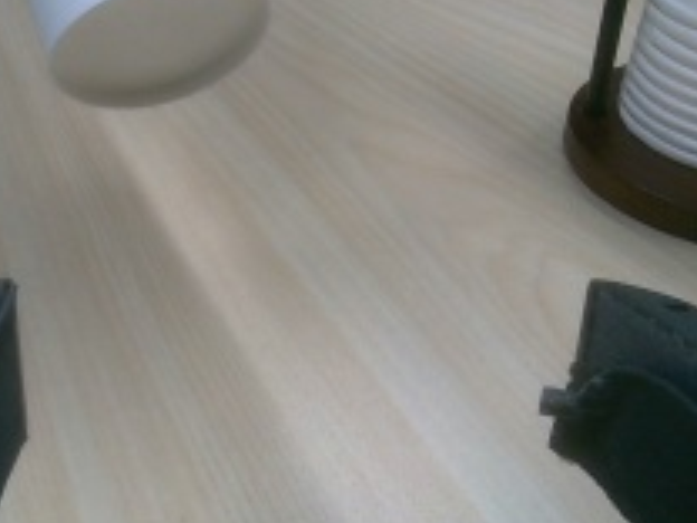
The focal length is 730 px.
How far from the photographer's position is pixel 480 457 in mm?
176

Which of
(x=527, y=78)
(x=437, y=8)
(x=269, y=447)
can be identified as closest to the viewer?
(x=269, y=447)

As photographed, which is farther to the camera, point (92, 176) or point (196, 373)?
point (92, 176)

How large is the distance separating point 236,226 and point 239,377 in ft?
0.22

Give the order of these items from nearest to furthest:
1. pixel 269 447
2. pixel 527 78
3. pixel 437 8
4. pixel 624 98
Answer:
pixel 269 447, pixel 624 98, pixel 527 78, pixel 437 8

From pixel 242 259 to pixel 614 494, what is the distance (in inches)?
6.02

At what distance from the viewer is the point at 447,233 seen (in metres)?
0.24

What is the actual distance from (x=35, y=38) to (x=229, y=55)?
242mm

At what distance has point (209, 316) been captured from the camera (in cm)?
20.9

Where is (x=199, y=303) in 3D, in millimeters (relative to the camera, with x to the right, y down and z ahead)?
(-45, 13, 214)

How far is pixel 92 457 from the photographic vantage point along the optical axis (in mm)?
172

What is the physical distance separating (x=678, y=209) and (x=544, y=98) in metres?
0.09

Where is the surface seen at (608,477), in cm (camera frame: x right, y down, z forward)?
(3.1, 2.6, 9.5)

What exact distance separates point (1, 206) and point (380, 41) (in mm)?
187

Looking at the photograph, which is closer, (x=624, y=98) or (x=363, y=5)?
(x=624, y=98)

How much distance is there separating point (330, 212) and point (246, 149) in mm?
53

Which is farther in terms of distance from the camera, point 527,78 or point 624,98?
point 527,78

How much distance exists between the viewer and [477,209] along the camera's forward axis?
0.25 meters

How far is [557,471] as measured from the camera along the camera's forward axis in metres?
0.17

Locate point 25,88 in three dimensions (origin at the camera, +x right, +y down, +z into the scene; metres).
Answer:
(-0.151, -0.081, 0.323)

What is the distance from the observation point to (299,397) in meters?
0.19

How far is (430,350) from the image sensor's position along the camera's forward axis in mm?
201

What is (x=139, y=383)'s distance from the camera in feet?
0.62
